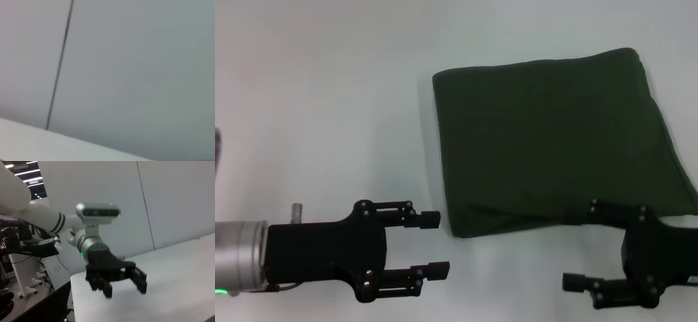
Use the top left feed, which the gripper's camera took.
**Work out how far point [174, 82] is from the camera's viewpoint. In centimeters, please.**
78.4 centimeters

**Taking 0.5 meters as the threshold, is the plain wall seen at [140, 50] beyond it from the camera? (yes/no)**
yes

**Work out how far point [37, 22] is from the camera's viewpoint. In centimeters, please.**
82.4 centimeters

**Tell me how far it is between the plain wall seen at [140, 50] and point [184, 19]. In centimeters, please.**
9.8 centimeters

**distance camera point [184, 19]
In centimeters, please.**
77.1 centimeters

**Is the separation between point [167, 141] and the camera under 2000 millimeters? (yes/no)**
yes

